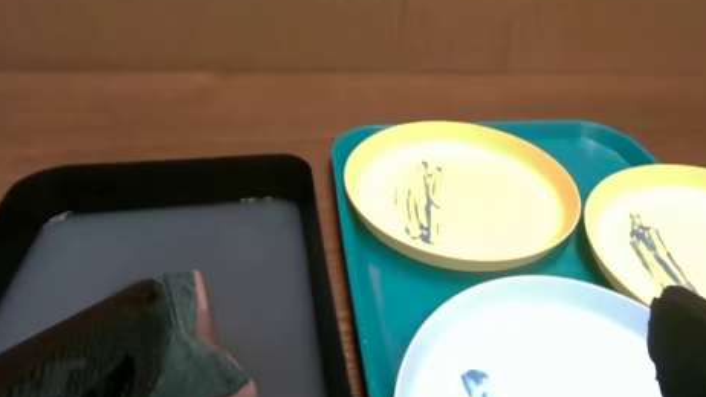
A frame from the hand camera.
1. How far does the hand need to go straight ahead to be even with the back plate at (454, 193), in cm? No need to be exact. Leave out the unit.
28
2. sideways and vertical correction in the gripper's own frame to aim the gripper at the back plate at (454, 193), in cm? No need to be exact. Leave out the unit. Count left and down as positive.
-4, 15
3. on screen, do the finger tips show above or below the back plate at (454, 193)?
below
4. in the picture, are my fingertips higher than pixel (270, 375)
yes
